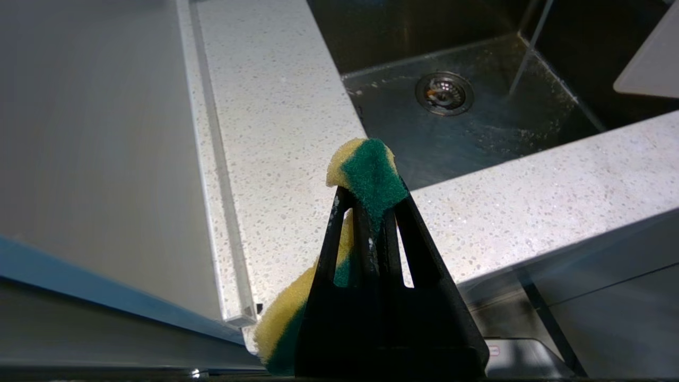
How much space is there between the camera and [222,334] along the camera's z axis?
0.876 feet

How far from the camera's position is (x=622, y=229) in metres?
0.338
